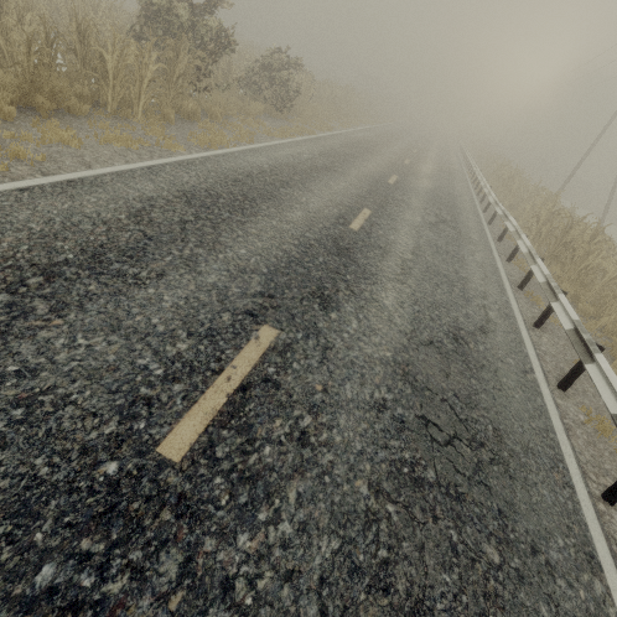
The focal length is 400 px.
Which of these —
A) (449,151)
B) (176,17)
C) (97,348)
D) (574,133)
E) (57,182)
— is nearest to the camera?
(97,348)

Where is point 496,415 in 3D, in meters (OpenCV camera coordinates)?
(2.17, 1.22, 4.49)

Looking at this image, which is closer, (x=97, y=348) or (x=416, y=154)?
(x=97, y=348)

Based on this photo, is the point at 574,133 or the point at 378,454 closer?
the point at 378,454

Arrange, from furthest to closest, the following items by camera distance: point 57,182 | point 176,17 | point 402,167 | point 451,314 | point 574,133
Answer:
point 574,133 > point 402,167 > point 176,17 > point 451,314 > point 57,182

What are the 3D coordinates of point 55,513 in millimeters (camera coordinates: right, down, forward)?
(-1337, 1083, 2278)

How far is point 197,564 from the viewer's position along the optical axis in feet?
7.57

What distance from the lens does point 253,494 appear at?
2.72 meters

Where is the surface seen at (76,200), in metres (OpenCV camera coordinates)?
(-2.87, -1.37, 5.07)

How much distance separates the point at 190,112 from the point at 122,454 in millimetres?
10689

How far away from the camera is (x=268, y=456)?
9.81 feet

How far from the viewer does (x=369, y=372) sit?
422 centimetres

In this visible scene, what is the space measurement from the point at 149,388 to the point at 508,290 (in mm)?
7877

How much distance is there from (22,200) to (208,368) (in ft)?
10.6

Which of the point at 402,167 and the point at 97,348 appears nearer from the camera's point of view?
the point at 97,348

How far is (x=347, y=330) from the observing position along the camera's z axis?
471 cm

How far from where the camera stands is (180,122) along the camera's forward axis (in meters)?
10.5

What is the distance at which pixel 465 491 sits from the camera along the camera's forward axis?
11.2 ft

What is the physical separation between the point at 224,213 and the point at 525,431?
199 inches

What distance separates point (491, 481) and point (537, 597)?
90 cm

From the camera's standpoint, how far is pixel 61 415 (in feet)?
8.93

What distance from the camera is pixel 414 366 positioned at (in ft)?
15.2
